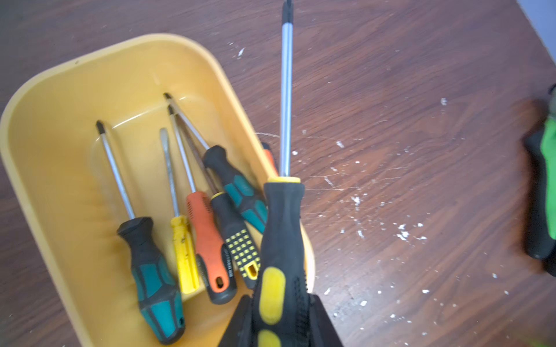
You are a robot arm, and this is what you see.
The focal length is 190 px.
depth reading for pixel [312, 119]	0.243m
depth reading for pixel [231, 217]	0.187m
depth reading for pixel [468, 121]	0.275m
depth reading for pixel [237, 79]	0.236m
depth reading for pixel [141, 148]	0.207m
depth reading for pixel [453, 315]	0.233m
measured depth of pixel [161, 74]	0.191m
